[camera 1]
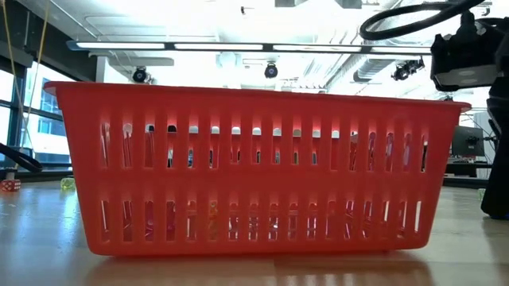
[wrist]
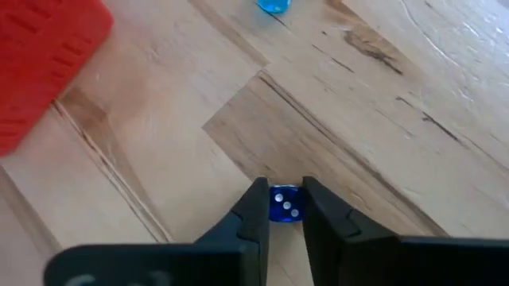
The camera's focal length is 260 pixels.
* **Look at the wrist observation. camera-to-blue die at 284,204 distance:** 4 inches
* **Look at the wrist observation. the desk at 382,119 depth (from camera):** 4 inches
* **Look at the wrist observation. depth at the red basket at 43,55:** 4 inches
